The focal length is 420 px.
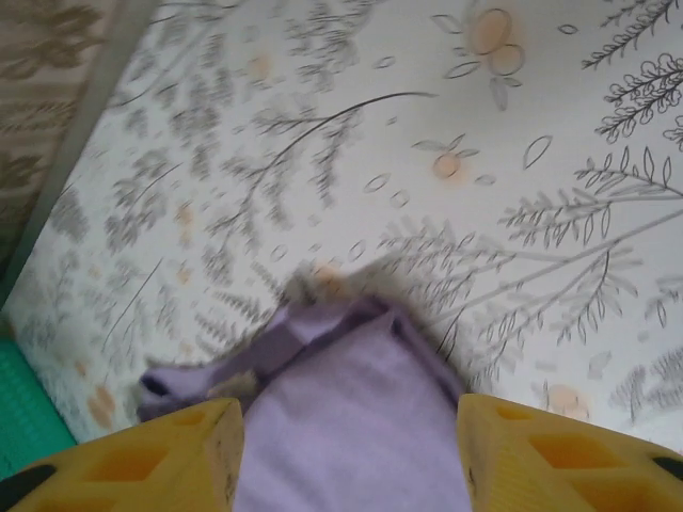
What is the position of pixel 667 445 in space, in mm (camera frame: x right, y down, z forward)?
(111, 65, 142)

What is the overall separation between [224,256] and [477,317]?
0.446ft

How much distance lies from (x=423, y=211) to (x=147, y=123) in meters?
0.16

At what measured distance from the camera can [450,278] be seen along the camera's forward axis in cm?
16.2

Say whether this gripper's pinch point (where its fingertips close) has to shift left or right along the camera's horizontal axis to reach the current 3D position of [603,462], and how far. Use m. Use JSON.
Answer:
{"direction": "right", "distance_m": 0.039}

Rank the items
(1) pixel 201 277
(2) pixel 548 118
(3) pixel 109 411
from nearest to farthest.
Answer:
1. (2) pixel 548 118
2. (1) pixel 201 277
3. (3) pixel 109 411

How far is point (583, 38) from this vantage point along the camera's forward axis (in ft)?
0.37

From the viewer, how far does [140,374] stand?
335 mm

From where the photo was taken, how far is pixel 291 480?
0.22 m

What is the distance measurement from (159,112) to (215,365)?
157mm

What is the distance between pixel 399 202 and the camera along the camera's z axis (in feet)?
0.53

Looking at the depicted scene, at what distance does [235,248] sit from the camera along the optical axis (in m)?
0.22

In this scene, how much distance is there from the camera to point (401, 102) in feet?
0.48

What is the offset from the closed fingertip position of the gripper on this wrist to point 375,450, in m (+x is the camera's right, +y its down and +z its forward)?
(0.012, 0.051, 0.091)

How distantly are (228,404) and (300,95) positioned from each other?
125 mm

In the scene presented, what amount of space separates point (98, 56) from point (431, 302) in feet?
0.76

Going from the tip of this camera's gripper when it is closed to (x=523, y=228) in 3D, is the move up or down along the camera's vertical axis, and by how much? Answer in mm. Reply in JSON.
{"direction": "up", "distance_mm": 45}

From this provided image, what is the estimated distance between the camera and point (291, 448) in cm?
20.9

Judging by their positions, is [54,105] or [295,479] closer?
[295,479]

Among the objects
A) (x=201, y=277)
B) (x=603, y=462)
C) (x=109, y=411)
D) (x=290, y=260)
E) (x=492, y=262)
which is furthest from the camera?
(x=109, y=411)

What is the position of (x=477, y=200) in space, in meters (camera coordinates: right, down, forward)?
(0.046, -0.019, 0.146)

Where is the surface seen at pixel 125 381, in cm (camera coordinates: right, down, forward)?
(-18.8, 10.8, 35.5)

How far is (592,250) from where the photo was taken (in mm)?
132

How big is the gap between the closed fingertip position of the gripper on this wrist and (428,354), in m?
0.08

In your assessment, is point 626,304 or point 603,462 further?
point 626,304

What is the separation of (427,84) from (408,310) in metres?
0.09

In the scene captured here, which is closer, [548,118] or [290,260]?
[548,118]
